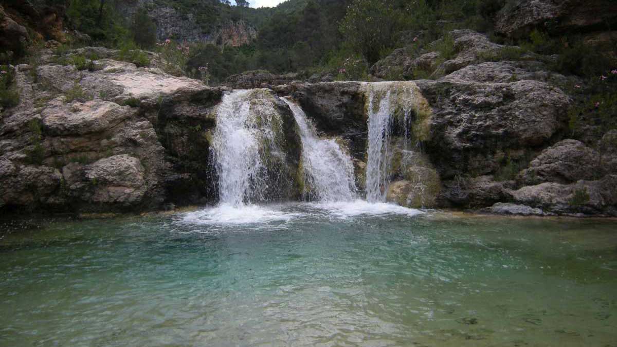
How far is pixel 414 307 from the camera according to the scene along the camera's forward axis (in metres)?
4.45

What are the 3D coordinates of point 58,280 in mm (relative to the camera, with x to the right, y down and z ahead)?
(-3483, 1496, 5441)

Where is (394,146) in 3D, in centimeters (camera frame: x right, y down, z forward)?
(271, -86, 1238)

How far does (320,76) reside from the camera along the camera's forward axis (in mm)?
22125

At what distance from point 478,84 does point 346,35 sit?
1234cm

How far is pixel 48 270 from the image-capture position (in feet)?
19.4

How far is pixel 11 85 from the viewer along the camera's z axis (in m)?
11.3

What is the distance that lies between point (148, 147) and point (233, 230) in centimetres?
439

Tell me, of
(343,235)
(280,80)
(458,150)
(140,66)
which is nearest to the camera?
(343,235)

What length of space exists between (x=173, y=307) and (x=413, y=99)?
9.81 meters

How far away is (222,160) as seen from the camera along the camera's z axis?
452 inches

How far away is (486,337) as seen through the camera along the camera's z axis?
12.2 ft

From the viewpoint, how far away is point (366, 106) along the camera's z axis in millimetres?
12695

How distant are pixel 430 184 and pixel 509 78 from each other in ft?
14.3

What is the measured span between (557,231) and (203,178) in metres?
8.85

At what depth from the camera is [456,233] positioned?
7.87 m

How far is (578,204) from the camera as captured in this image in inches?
367

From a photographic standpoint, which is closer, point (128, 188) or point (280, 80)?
point (128, 188)

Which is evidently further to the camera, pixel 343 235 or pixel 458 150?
pixel 458 150

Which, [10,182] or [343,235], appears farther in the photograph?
[10,182]

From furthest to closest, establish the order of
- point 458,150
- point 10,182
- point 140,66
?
point 140,66 → point 458,150 → point 10,182

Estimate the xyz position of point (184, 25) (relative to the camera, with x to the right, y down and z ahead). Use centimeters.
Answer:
(-2389, -2839, 7519)

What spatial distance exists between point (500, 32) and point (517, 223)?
10.8 meters
